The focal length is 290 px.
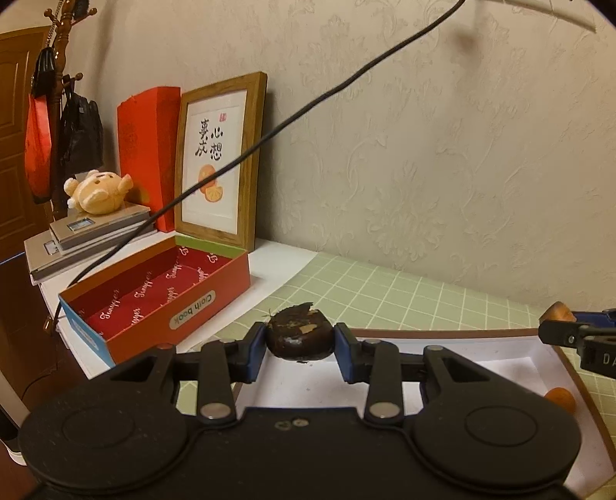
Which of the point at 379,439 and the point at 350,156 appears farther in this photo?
the point at 350,156

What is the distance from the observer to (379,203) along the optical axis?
468 mm

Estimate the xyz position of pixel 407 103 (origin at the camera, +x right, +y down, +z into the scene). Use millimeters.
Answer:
(163, -245, 377)

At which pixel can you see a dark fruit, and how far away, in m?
(299,339), 0.137 m

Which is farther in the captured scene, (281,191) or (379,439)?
(281,191)

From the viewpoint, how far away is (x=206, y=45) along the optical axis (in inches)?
20.28

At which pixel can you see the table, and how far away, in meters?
(385, 285), 0.417 meters

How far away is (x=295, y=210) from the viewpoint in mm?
564

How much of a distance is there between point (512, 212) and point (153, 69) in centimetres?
96.7

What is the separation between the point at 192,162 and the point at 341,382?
0.550 metres

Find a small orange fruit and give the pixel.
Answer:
[561, 398]

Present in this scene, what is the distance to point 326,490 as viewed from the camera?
38mm

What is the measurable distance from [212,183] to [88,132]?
0.688 metres

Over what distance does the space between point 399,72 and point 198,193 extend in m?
0.472

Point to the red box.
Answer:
(154, 304)

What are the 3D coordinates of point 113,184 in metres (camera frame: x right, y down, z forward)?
(-0.483, -0.196, 0.602)

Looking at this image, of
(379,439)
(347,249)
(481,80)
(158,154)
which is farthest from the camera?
(158,154)

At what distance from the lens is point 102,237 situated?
0.548 metres

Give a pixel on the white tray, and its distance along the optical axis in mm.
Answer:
(512, 352), 255 mm

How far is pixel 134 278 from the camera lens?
0.413m

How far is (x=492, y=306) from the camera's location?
0.353 meters

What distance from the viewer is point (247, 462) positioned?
1.78 inches
